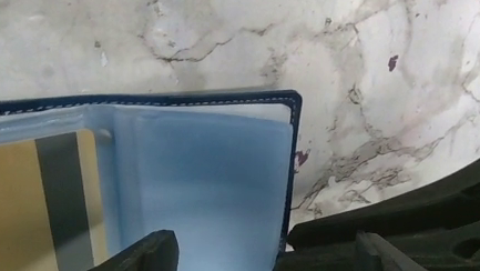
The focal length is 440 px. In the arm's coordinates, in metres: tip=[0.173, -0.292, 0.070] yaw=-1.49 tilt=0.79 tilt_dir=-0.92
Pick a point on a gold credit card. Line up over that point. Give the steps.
Gold credit card: at (16, 226)
Spot straight below the gripper: (203, 199)
Offset right in the picture ≈ -0.065 m
Offset up in the picture ≈ 0.012 m, ignoring height (the point only appears below the landing spot because of the viewpoint)
Picture right, in the arm's axes = (cos(yaw), sin(yaw)) = (cos(-1.49), sin(-1.49)) = (0.081, -0.997)
Picture up, in the arm's axes = (-sin(yaw), cos(yaw)) = (0.997, 0.081)
Move = offset right × picture right + offset up × picture up = -0.065 × (0.081, -0.997) + 0.012 × (0.997, 0.081) = (0.007, 0.066) m
New position = tip + move = (0.173, -0.292) + (0.007, 0.066) = (0.180, -0.226) m
Distance to move = √(0.007² + 0.066²) = 0.066 m
Lined up to begin with (within 0.02 m)? 0.066 ≥ 0.02, so no
